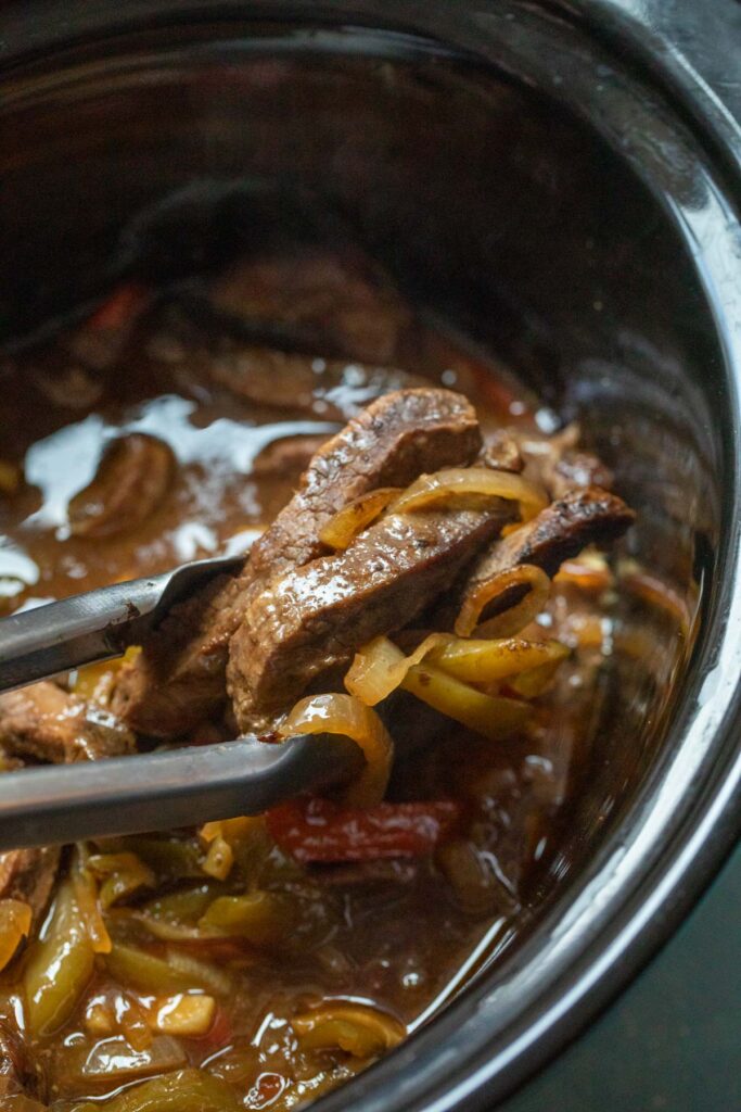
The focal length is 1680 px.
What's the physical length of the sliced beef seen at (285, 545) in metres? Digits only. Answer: 0.090
